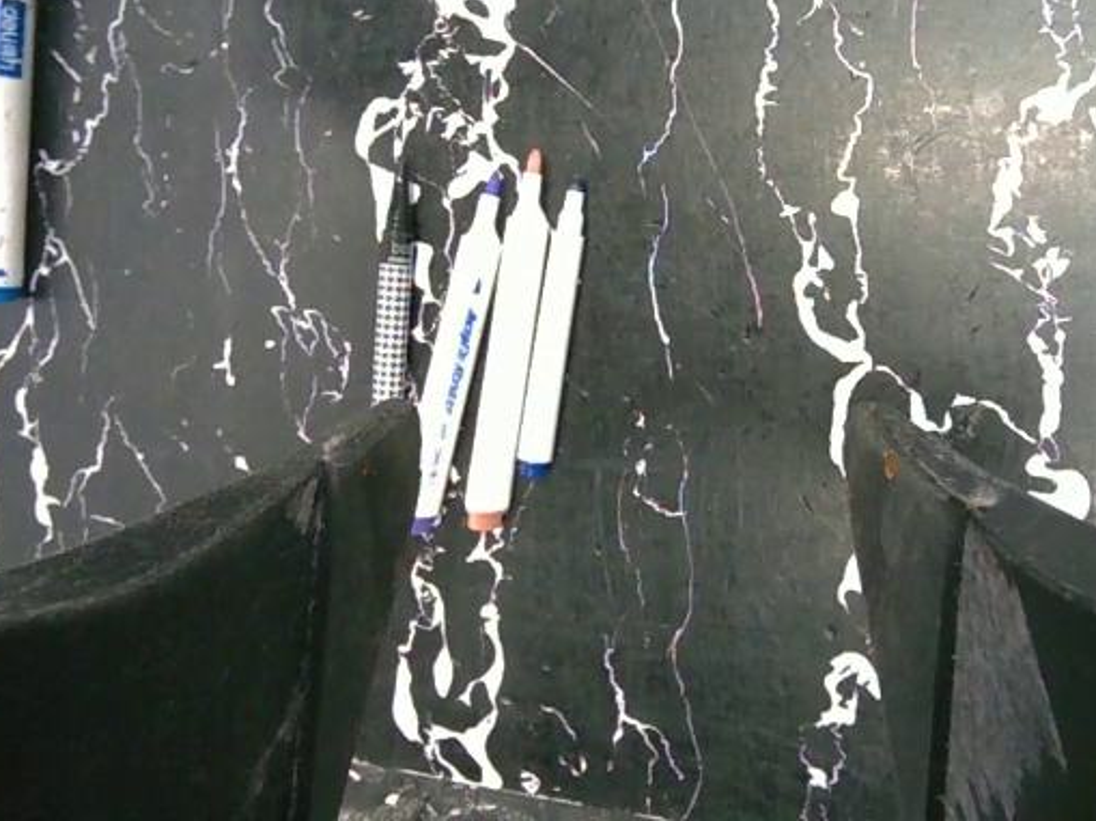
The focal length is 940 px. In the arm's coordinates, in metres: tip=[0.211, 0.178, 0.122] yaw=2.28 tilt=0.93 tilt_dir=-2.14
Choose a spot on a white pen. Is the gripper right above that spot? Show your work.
White pen: pixel (571, 227)
Where the gripper would land: (792, 377)
Offset right in the image ≈ -0.063 m
Offset up in the image ≈ 0.042 m
Image right, in the arm's axes = (cos(yaw), sin(yaw)) = (cos(2.28), sin(2.28)) = (-0.651, 0.759)
Image up, in the arm's axes = (-sin(yaw), cos(yaw)) = (-0.759, -0.651)
Move = offset right * image right + offset up * image up = -0.063 * (-0.651, 0.759) + 0.042 * (-0.759, -0.651) = (0.009, -0.075) m
Goal = tip + move = (0.211, 0.178) + (0.009, -0.075) = (0.220, 0.103) m
Length of the move = sqrt(0.009^2 + (-0.075)^2) = 0.076 m
Lined up (within 0.02 m)? 0.076 >= 0.02, so no
